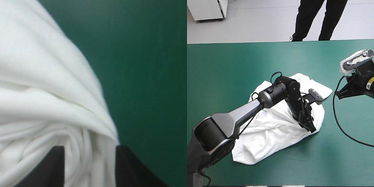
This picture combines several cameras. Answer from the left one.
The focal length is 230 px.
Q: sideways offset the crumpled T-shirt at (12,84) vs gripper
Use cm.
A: I'd say 4.3 cm to the left.
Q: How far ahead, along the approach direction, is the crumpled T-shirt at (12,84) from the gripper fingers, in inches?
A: Estimated 0.7 in.
